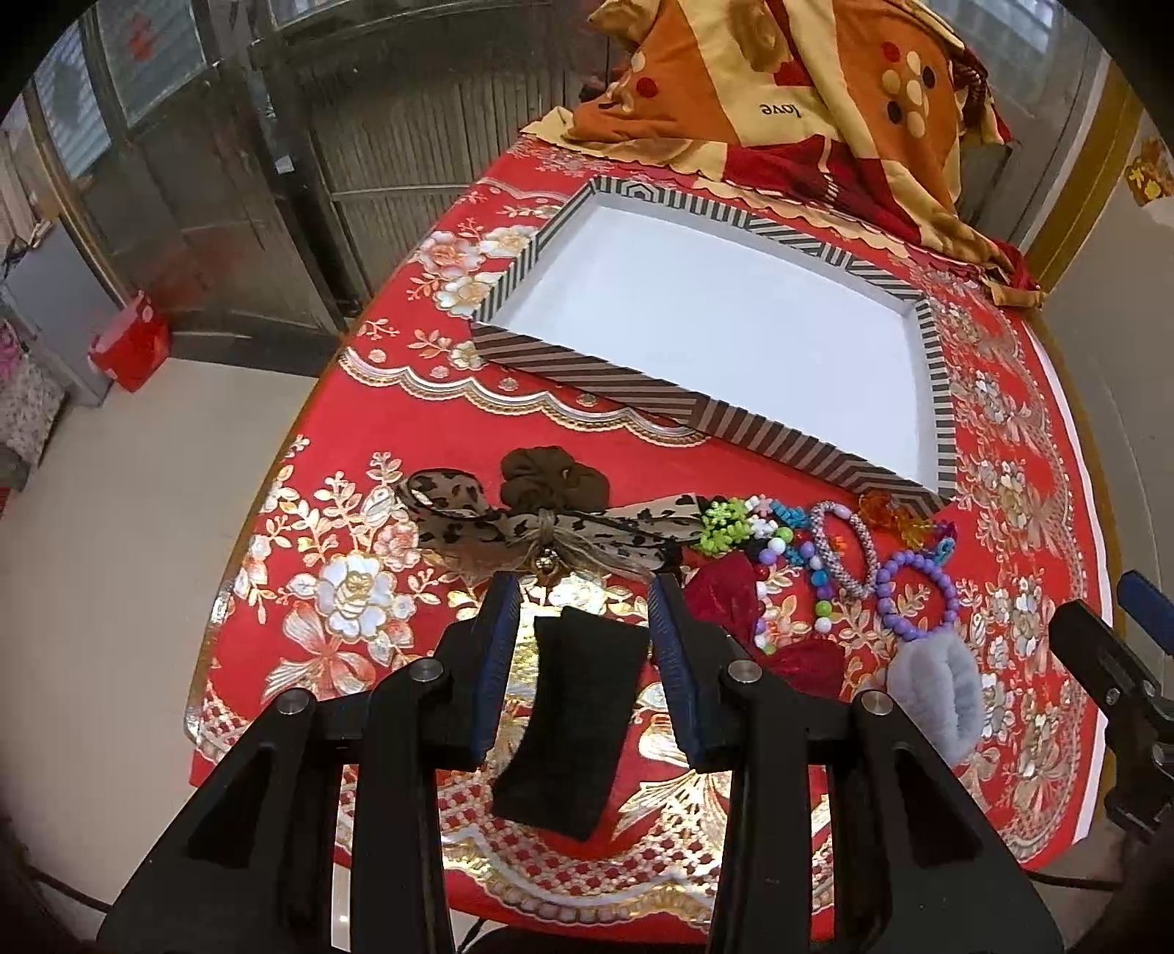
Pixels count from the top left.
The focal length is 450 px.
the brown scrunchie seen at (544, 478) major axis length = 0.052 metres
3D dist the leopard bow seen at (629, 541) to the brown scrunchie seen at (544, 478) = 0.051 metres
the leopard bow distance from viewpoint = 0.215 metres
